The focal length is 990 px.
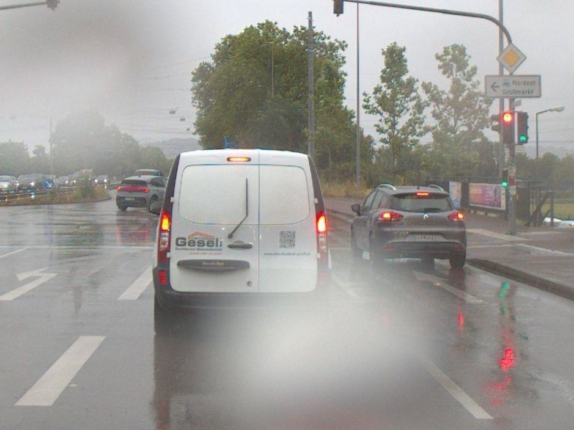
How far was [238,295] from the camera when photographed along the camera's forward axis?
366 inches

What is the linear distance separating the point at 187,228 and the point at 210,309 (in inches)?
29.9

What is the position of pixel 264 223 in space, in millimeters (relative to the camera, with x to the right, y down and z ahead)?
(-210, 80, 9392)

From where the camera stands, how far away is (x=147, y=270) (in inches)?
369

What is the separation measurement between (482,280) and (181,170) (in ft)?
62.1

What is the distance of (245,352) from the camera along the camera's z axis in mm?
9220

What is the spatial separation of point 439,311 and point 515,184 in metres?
10.4

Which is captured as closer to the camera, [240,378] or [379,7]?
[240,378]

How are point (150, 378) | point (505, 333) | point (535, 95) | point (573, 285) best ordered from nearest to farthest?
point (150, 378) < point (505, 333) < point (573, 285) < point (535, 95)

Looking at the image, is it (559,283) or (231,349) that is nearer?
(231,349)

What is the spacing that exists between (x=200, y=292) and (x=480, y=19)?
19296 mm

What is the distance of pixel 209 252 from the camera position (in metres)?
9.38

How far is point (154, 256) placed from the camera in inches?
364

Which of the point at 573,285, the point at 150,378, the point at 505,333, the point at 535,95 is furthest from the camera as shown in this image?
the point at 535,95

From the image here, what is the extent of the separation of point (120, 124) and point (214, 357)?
7.44 feet

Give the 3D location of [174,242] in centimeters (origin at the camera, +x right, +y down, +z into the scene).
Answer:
(-106, 25, 932)

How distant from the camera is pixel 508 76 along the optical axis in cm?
2678

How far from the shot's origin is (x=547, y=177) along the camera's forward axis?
26.9 meters

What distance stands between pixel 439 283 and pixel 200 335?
21.7ft

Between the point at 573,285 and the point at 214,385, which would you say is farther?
the point at 573,285

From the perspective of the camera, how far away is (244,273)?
368 inches

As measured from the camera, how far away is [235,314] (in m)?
9.28

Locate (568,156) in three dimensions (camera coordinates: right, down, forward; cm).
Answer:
(759, -150, 2668)
